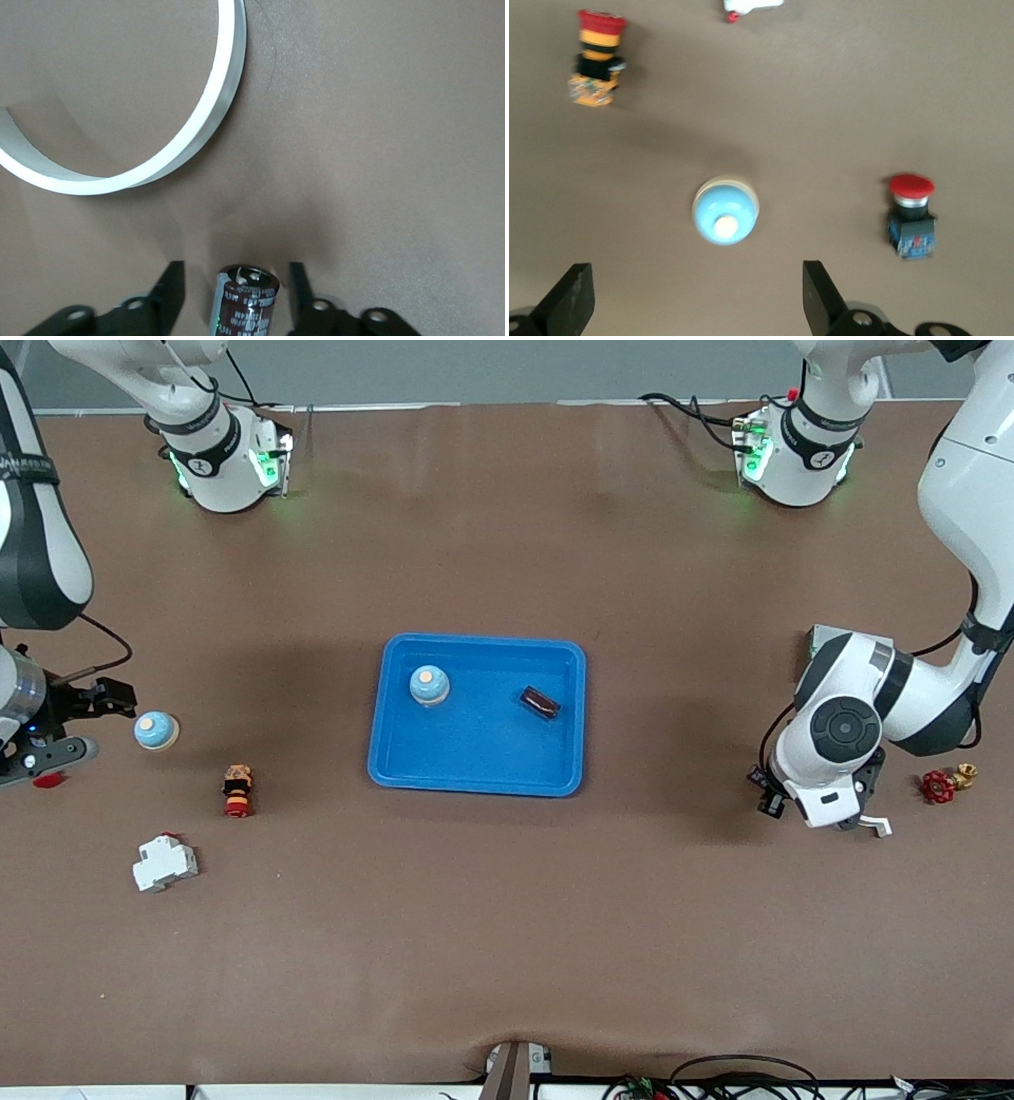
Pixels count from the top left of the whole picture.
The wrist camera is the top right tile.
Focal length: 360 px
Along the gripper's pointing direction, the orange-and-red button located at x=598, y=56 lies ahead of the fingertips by 14.6 centimetres.
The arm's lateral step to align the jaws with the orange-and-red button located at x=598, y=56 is 9.0 centimetres to the left.
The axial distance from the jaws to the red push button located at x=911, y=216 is 16.8 centimetres.
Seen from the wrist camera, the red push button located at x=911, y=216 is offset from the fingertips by 19.3 centimetres to the right.
